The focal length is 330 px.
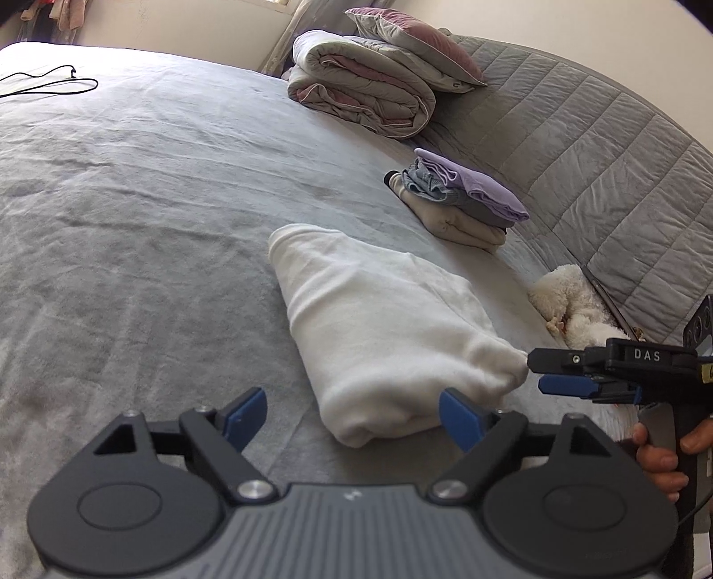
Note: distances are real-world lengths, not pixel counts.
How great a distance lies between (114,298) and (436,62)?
120.3 cm

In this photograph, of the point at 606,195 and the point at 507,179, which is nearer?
the point at 606,195

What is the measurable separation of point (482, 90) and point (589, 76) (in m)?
0.422

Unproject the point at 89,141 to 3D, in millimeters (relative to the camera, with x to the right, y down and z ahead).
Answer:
(-316, -207, 266)

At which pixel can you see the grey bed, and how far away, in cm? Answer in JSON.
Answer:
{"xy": [134, 187], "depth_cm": 25.1}

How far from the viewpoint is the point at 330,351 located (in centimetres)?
18.5

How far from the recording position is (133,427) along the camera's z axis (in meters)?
0.077

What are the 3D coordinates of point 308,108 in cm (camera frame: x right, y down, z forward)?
(-13.2, -63.0, 87.7)

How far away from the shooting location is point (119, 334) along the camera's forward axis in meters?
0.157

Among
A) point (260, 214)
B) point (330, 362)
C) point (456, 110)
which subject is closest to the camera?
point (330, 362)

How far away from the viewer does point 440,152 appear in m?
1.021

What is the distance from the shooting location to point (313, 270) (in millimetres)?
219

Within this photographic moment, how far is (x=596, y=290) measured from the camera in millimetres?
498

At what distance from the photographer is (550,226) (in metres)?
0.729

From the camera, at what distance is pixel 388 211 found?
486mm

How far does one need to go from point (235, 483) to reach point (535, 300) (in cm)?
56.8

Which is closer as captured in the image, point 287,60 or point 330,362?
point 330,362

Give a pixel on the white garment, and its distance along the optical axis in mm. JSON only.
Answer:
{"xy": [379, 321], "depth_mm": 206}

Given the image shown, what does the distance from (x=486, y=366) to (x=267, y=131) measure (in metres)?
0.538
